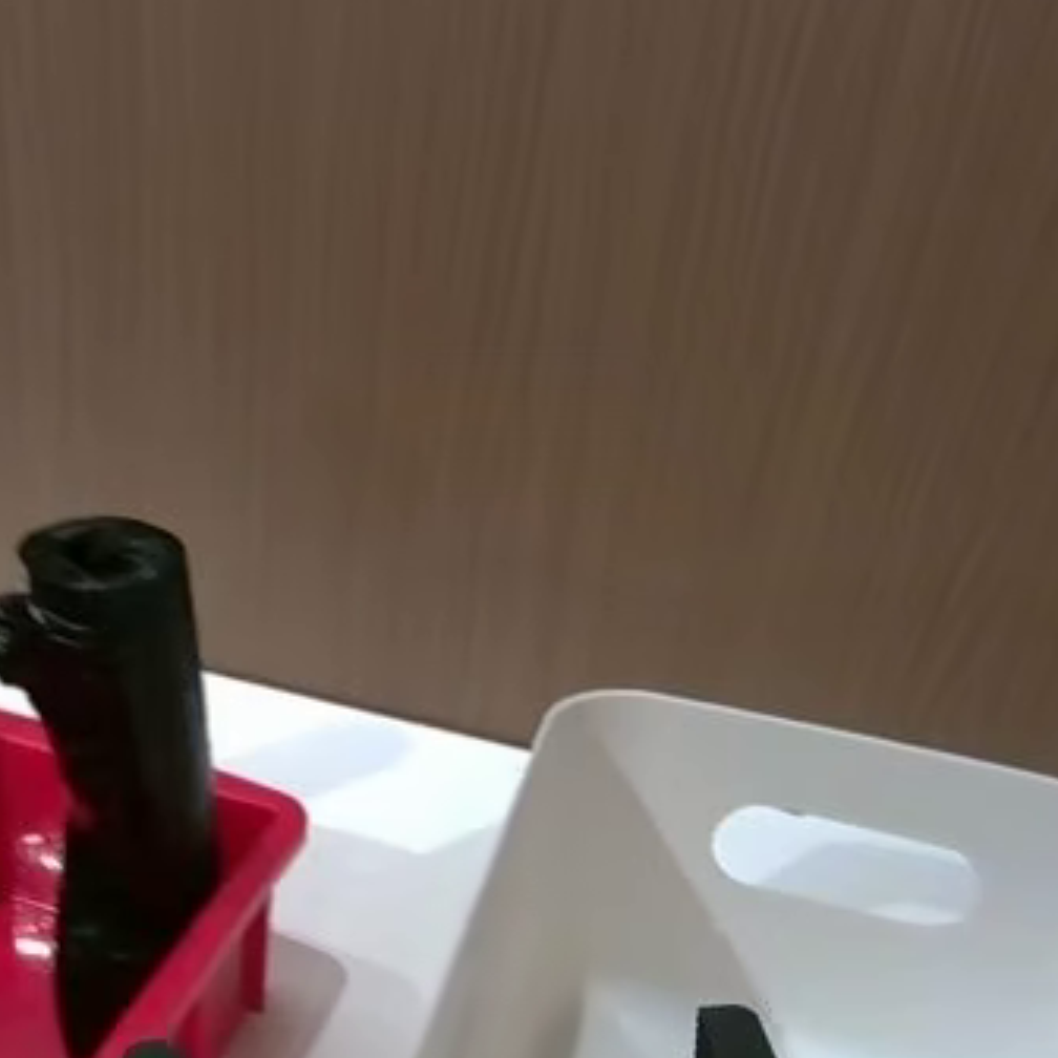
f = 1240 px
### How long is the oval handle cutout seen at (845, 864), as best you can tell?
8.0 cm

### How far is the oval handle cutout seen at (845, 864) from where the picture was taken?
37.3 cm

